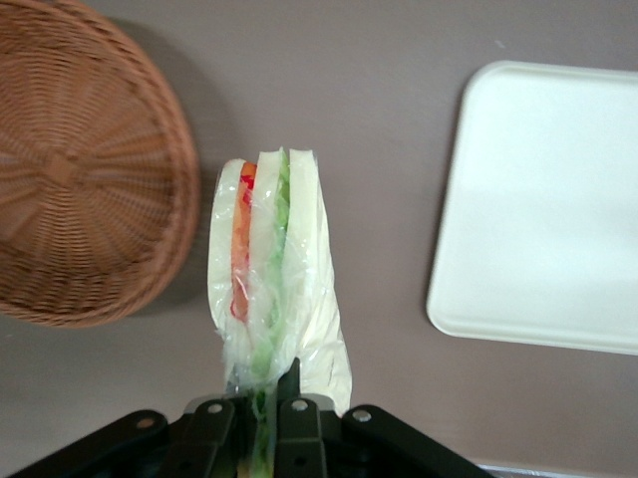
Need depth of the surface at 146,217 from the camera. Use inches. Around 15.0 in.
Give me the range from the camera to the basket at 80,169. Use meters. Around 0.371 m.
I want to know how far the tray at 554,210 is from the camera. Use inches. Around 14.9 in.
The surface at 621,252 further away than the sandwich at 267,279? Yes.
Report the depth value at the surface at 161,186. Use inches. Around 14.7 in.
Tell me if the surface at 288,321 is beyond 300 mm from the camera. No.
